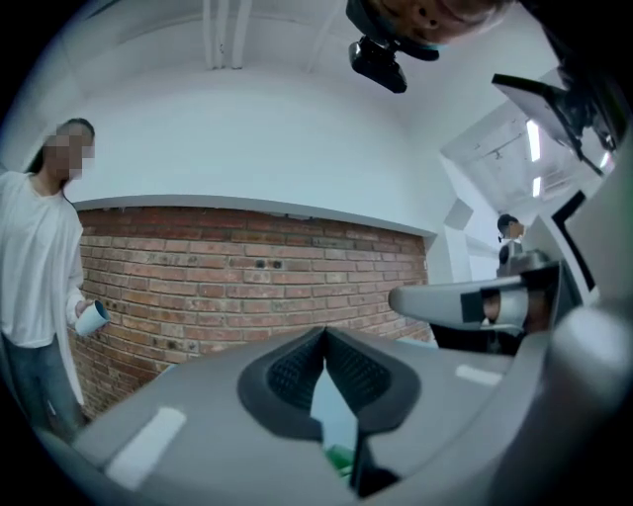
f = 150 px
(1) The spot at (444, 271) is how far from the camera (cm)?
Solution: 82.9 centimetres
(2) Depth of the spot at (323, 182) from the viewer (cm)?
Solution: 62.0 centimetres
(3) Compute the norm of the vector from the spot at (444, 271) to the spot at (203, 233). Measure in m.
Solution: 1.374 metres
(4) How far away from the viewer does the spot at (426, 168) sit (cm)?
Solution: 92.1 centimetres
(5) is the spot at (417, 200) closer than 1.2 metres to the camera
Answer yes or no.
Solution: yes
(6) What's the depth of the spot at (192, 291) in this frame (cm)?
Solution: 46.8 centimetres
